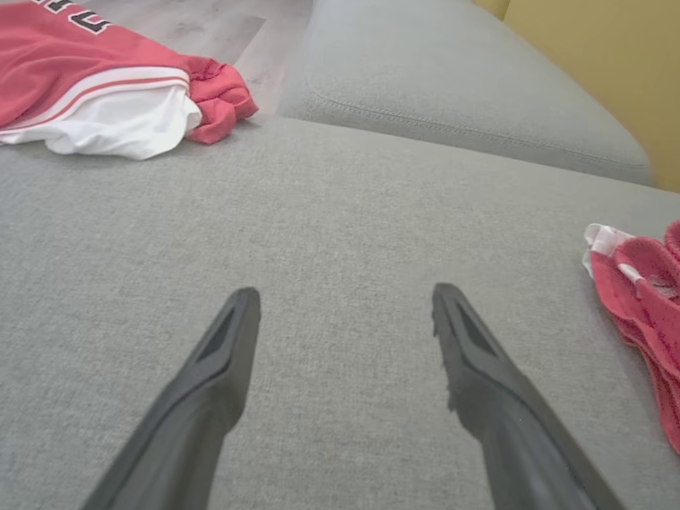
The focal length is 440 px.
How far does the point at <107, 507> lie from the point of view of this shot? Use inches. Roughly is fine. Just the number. 2
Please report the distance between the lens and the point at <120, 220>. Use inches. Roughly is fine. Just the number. 10
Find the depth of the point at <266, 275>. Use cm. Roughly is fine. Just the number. 23
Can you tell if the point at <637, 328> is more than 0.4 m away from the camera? no
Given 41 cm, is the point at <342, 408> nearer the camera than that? yes
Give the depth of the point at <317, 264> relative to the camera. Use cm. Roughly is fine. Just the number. 24
